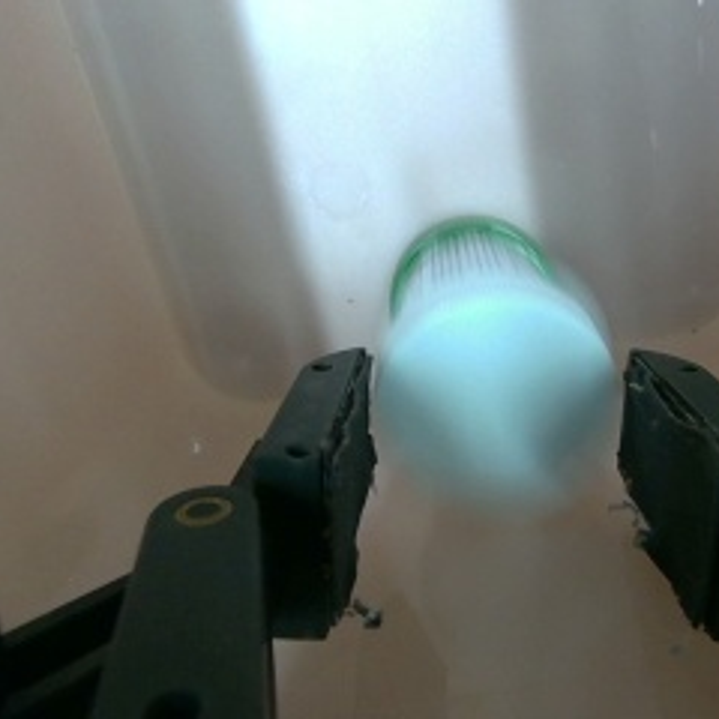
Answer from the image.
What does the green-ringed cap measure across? The true width of the green-ringed cap is 3.6 cm.
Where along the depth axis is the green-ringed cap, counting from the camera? The green-ringed cap is at a depth of 11.3 cm.
